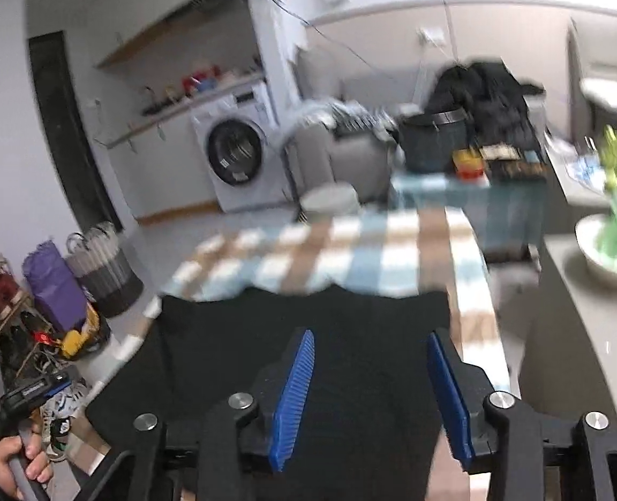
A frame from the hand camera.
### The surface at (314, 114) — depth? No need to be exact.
~1.92 m

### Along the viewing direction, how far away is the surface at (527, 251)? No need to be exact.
~1.10 m

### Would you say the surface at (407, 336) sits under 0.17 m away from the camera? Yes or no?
No

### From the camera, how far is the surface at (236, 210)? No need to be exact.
~2.81 m

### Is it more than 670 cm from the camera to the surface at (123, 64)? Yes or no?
No

